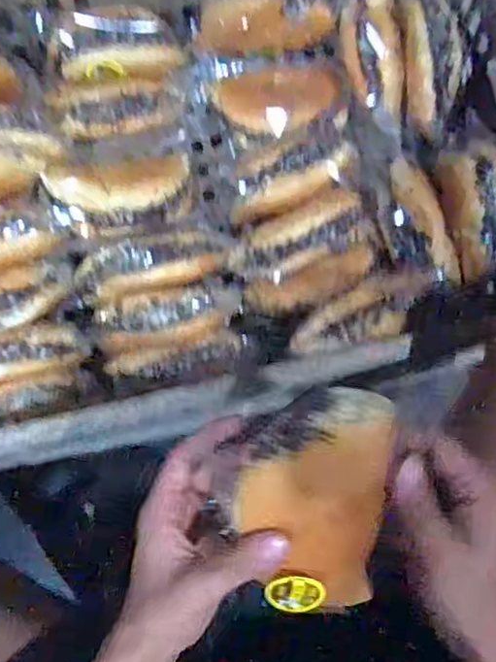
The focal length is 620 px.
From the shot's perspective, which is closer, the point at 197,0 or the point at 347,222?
the point at 347,222

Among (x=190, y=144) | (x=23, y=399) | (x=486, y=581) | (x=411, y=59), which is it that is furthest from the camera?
(x=190, y=144)

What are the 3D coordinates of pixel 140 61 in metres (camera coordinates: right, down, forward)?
(-0.101, -0.244, 0.609)

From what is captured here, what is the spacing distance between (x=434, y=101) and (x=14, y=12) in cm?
38.7

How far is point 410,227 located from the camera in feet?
1.844

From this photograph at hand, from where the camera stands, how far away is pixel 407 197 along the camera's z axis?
0.559 metres

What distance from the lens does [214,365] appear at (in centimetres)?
53.6

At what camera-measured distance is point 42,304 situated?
0.563 m

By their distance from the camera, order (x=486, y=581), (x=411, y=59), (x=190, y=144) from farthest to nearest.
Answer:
(x=190, y=144), (x=411, y=59), (x=486, y=581)

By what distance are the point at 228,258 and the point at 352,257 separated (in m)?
0.115

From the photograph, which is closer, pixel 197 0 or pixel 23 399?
pixel 23 399

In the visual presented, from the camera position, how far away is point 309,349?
1.607ft

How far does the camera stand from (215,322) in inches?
21.76

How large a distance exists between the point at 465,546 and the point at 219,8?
541mm

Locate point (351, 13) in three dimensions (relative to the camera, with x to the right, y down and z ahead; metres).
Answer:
(0.092, -0.284, 0.613)

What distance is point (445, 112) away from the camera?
617 mm

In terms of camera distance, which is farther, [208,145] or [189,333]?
[208,145]

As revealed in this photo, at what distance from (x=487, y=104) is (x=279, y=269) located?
0.854 ft

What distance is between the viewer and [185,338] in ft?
1.757

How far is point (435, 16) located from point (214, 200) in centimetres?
25.3

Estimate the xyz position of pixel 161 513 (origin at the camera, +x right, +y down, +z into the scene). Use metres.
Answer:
(-0.045, 0.095, 0.311)

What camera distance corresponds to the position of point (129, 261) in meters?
0.561

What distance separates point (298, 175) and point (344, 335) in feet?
0.559
